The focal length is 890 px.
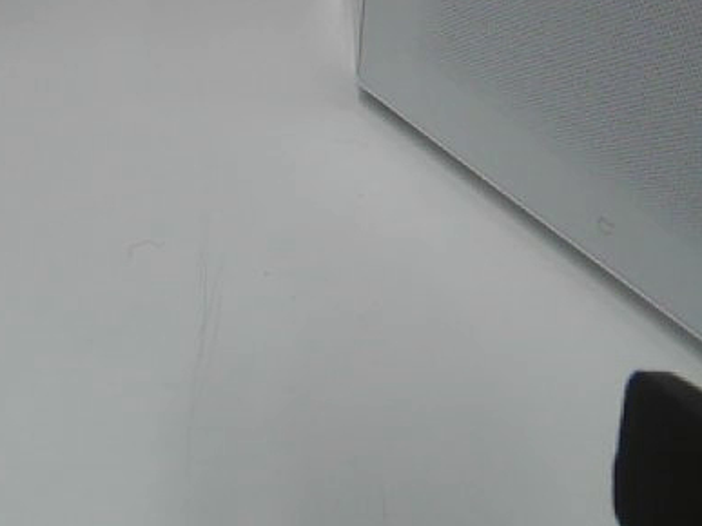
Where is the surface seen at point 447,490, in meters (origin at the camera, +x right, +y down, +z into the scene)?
(0.039, 0.094, 0.380)

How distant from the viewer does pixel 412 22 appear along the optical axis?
46.1cm

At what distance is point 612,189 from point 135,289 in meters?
0.231

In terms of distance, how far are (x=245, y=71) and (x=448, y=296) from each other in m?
0.205

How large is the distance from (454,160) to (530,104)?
0.084 metres

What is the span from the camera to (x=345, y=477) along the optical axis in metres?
0.381

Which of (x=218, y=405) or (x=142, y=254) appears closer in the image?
(x=218, y=405)

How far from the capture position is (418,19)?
45.7cm

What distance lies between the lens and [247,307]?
1.427 ft

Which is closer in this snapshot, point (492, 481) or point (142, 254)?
point (492, 481)

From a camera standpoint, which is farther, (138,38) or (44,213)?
(138,38)

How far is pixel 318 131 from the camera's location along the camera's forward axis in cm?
51.8

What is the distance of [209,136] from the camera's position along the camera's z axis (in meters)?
0.511

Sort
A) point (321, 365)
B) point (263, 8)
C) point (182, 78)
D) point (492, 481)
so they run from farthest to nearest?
1. point (263, 8)
2. point (182, 78)
3. point (321, 365)
4. point (492, 481)

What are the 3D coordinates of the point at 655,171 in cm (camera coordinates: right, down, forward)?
(12.9, -3.9, 39.2)

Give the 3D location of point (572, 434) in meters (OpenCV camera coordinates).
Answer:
(0.095, 0.074, 0.400)

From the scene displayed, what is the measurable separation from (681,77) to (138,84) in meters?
0.318

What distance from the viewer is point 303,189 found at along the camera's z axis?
1.601ft

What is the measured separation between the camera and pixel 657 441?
114 mm

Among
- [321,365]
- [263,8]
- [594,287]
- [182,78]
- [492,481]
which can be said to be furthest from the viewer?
[263,8]

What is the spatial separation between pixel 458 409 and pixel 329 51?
263 millimetres

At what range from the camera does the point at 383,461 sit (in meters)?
0.387

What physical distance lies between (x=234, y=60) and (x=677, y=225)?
0.287 metres
